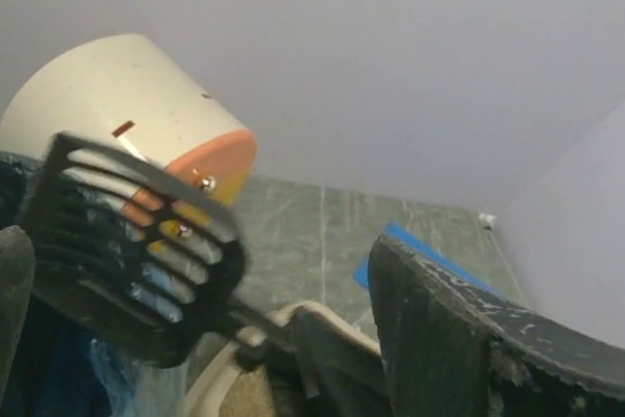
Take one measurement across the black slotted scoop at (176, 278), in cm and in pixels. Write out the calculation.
Real size ~ 14.9 cm
Edges: (32, 195), (290, 344)
Size in the image = sqrt((290 - 32)**2 + (344 - 195)**2) = 298 px
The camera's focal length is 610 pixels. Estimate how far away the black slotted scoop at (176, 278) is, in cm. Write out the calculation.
Depth = focal length * real size / size in the image = 610 * 14.9 / 298 = 30.5 cm
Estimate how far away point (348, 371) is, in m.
0.29
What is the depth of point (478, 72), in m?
0.85
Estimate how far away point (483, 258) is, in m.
1.02
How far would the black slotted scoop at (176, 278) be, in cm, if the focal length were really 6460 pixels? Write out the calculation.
Depth = focal length * real size / size in the image = 6460 * 14.9 / 298 = 323.0 cm
